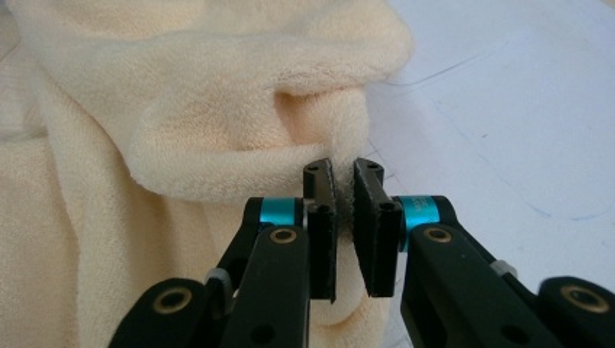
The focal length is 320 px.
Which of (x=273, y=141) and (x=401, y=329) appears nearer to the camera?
(x=273, y=141)

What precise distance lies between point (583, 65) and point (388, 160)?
0.181 meters

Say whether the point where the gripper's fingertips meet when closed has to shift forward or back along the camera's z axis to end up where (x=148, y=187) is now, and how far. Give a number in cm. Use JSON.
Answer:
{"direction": "forward", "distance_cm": 2.4}

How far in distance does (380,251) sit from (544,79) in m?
0.242

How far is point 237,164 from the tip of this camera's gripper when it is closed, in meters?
0.039

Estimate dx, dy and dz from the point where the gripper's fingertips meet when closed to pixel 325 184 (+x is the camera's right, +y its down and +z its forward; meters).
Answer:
(-0.004, -0.003, -0.023)

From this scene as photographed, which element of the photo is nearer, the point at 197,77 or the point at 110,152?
the point at 197,77

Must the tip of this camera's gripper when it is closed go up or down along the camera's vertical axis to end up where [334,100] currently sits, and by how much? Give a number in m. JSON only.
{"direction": "up", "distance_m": 0.037}

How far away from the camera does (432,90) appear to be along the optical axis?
0.755 ft

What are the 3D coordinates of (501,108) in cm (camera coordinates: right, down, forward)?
(13.8, -4.7, 22.3)

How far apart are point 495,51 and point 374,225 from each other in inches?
9.52

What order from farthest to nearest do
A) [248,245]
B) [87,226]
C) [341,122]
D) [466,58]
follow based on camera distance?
[466,58], [87,226], [341,122], [248,245]

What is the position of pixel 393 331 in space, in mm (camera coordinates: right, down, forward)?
(44, 81, 160)

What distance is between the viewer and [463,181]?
19.8 cm

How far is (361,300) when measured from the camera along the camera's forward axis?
0.115 metres

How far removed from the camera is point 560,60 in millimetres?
244

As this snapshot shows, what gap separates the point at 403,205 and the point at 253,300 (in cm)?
4.8

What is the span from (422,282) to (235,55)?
0.110m

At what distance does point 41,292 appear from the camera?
15.7 cm

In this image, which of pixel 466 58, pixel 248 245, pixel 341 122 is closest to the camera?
pixel 248 245

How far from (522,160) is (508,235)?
0.182 feet

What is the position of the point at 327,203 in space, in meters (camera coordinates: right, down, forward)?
(0.005, 0.008, 0.081)

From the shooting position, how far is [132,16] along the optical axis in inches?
7.57

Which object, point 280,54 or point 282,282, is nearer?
point 282,282

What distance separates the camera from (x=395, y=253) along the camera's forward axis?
0.078 meters

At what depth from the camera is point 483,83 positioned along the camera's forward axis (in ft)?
0.765

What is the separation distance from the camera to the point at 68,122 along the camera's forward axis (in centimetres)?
16.9
